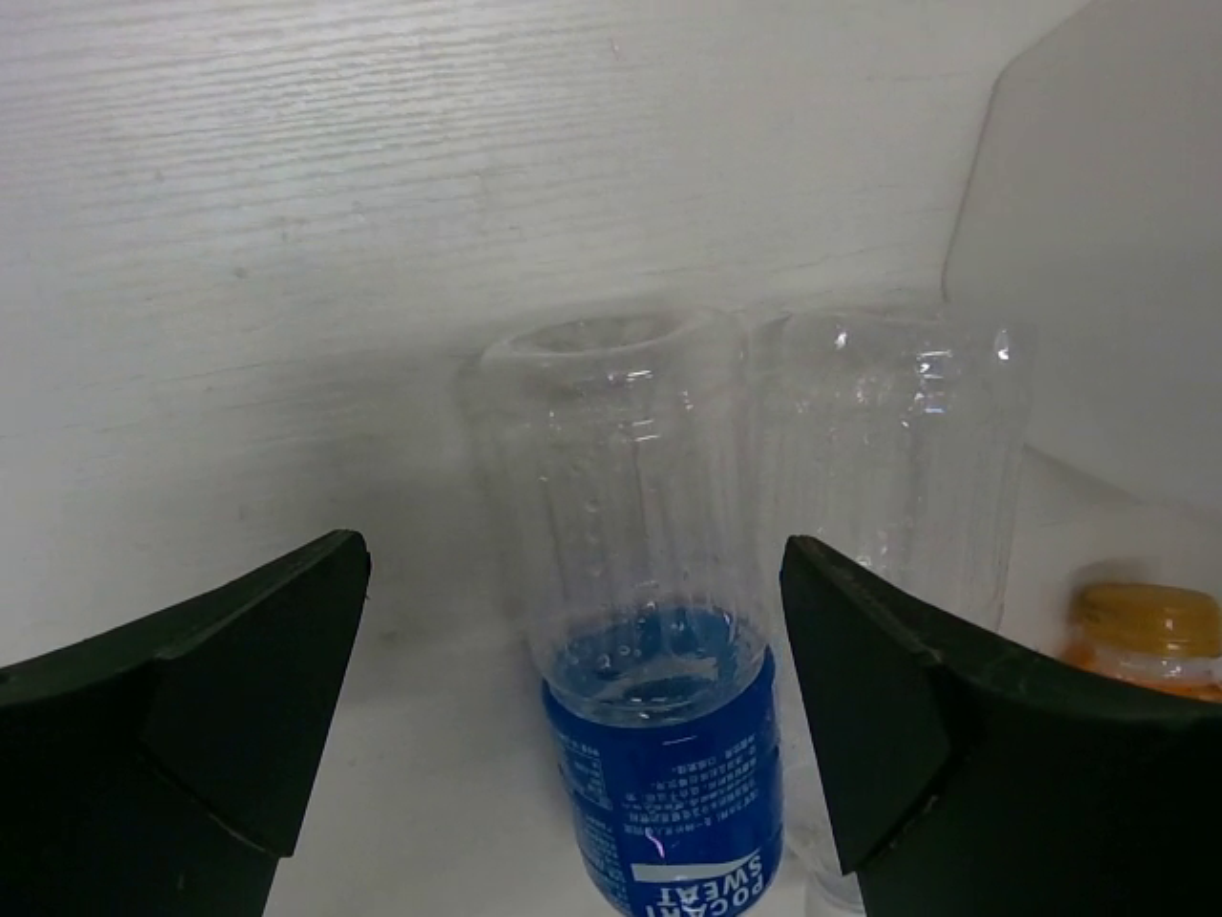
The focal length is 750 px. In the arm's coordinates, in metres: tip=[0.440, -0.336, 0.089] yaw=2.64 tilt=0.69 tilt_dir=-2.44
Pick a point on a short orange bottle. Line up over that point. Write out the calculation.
Short orange bottle: pixel (1148, 635)
Spot straight below the gripper: (510, 467)
Gap right in the image: about 0.212 m
Gap up in the image: about -0.067 m
Image right, in the arm's axes = (cos(yaw), sin(yaw)) = (cos(2.64), sin(2.64)) = (-0.877, 0.481)
Image up, in the arm's axes = (-sin(yaw), cos(yaw)) = (-0.481, -0.877)
Move = gap right * image right + gap up * image up = 0.212 * (-0.877, 0.481) + (-0.067) * (-0.481, -0.877) = (-0.154, 0.161) m
Goal = tip + move = (0.440, -0.336) + (-0.154, 0.161) = (0.286, -0.175) m
Length of the move = sqrt((-0.154)^2 + 0.161^2) = 0.223 m
Already lined up (within 0.02 m)? 0.223 >= 0.02, so no
